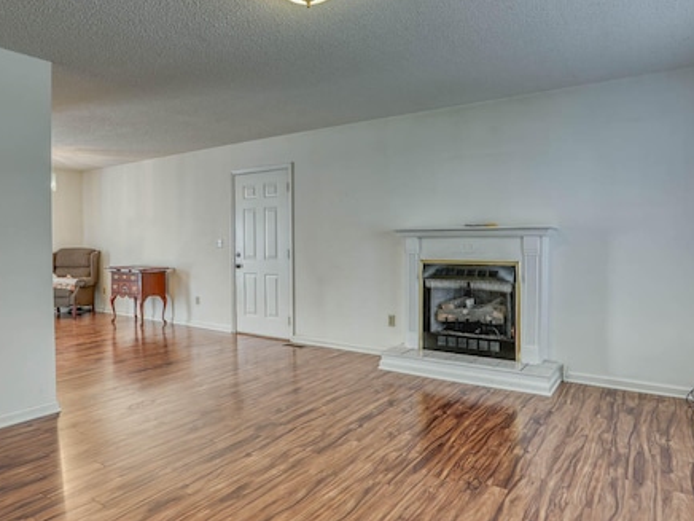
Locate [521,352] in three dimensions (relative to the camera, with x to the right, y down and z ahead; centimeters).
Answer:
(140, 74, 394)

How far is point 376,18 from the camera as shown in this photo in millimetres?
2581

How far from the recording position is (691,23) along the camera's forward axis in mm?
2697

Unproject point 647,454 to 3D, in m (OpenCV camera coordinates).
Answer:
(1.56, 1.01, 2.60)

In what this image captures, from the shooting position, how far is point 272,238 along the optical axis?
221 inches

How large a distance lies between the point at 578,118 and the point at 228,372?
3.53 metres

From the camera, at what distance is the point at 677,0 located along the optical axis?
2.44 meters

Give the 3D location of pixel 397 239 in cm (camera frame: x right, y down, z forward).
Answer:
(48, -20, 469)

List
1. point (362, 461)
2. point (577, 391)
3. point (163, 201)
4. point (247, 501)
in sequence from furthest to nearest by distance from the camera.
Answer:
point (163, 201)
point (577, 391)
point (362, 461)
point (247, 501)

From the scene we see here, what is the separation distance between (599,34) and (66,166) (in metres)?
7.24

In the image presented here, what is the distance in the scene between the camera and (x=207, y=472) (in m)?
2.37

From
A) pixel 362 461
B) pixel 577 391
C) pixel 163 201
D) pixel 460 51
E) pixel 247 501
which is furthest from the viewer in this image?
pixel 163 201

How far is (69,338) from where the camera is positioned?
5.56 metres

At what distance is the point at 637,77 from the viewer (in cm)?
357

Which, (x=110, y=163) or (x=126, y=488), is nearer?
(x=126, y=488)

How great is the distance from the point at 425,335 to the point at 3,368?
3.20m

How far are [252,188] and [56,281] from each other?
12.0 feet

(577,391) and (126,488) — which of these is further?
(577,391)

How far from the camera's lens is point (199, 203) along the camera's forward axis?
20.5 ft

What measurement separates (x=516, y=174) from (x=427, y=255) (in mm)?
1013

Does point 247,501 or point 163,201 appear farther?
point 163,201

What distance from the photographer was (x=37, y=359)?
311cm

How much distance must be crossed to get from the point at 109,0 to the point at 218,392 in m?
2.61
